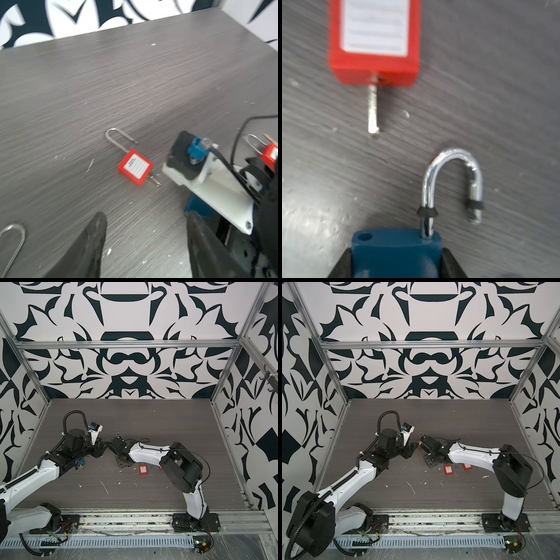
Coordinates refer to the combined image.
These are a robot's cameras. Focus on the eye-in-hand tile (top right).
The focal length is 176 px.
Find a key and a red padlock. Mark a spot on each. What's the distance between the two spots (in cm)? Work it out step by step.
Key: pixel (373, 110), depth: about 7.7 cm
Red padlock: pixel (374, 34), depth: about 7.3 cm
Difference across the image: about 2.8 cm
Depth difference = 7.7 - 7.3 = 0.4 cm
Total distance = sqrt(difference across the image^2 + depth difference^2) = sqrt(2.8^2 + 0.4^2) = 2.8 cm
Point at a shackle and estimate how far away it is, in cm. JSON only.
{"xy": [451, 160], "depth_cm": 10.2}
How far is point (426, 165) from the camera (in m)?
0.101
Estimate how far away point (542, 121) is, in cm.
10.4
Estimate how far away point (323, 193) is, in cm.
9.9
